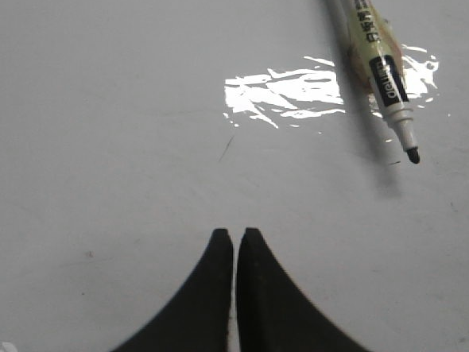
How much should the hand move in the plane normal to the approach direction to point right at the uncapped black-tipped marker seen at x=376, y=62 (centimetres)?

right: 7.7 centimetres, then up: 4.0 centimetres

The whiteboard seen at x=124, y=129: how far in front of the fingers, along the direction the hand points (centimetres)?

around 10.9 centimetres

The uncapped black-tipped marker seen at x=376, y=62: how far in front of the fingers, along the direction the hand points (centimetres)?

around 11.3 centimetres

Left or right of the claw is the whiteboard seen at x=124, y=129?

left

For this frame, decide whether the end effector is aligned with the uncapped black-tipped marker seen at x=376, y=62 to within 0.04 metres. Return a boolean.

false

